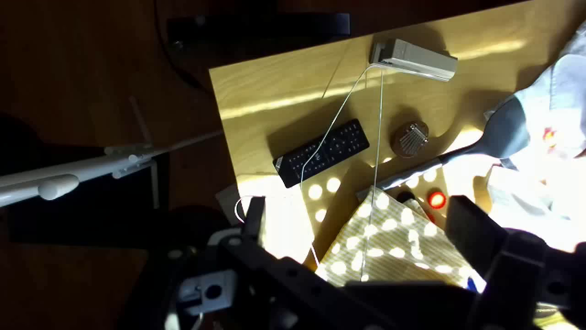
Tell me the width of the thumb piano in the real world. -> Approx. 7.1 centimeters.
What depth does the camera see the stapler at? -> Approx. 52.8 centimeters.
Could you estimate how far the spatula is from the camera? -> Approx. 57.4 centimeters.
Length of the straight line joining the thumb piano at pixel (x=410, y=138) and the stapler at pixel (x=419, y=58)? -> Approx. 12.8 centimeters.
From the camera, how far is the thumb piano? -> Approx. 56.8 centimeters.
